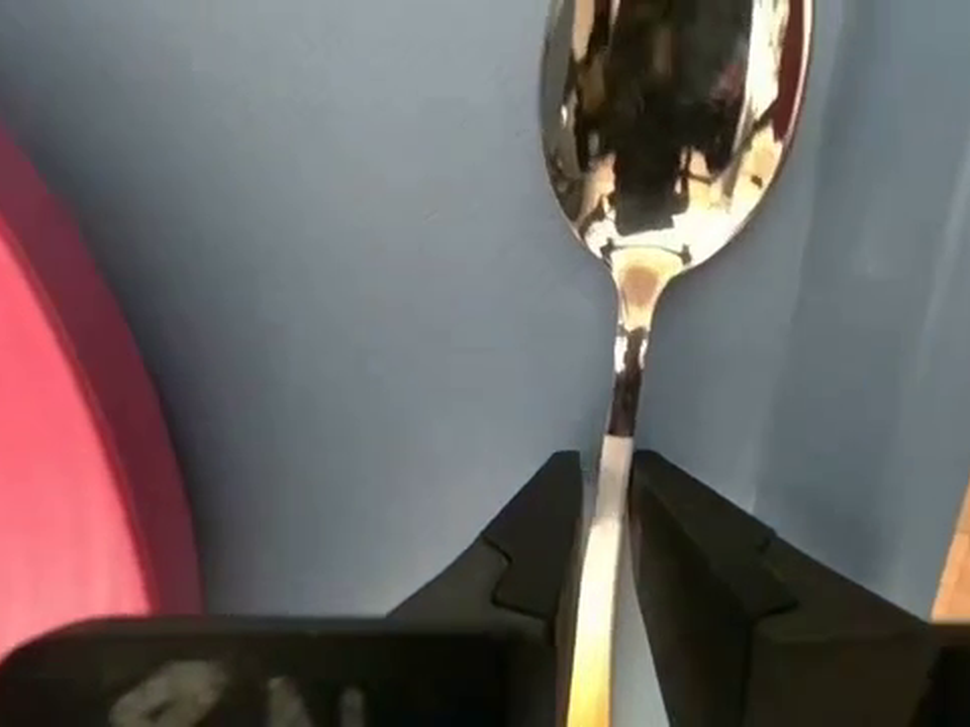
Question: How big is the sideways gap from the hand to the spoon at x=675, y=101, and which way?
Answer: 0.2 inches right.

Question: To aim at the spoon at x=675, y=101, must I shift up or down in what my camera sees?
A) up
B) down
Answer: A

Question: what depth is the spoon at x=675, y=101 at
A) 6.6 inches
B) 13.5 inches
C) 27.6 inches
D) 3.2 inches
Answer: D

